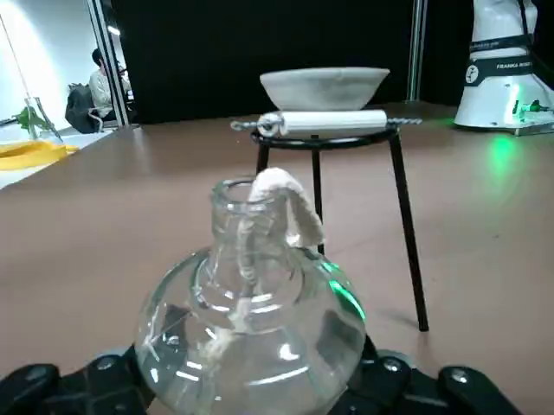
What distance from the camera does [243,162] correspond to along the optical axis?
645 mm

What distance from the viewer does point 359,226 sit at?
35.8 centimetres

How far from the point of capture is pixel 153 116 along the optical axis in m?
1.28

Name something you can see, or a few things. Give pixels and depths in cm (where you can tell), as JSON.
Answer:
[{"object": "tripod", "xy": [406, 233]}, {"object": "alcohol lamp", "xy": [251, 337], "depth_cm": 10.6}, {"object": "seated person", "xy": [101, 82]}, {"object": "clay triangle", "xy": [324, 123], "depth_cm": 15.7}]

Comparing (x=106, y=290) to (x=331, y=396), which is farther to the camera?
(x=106, y=290)

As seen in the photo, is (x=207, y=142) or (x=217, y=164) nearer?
(x=217, y=164)

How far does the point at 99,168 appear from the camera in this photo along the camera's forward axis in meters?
0.69

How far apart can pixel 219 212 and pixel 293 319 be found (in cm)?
4.2

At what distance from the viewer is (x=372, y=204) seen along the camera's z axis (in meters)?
0.41

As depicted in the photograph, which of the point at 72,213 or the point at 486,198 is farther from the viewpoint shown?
the point at 72,213

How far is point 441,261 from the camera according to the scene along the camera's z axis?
28.4 cm

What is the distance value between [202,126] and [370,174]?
2.494ft

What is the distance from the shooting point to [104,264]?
31.8cm

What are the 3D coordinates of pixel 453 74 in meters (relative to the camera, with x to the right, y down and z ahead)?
(0.587, -0.463, 1.120)

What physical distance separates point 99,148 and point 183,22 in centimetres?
57.9

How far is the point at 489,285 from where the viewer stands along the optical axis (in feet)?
0.81

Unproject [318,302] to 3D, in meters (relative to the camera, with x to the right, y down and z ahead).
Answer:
(0.014, 0.031, 0.115)

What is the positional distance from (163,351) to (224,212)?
4.9cm
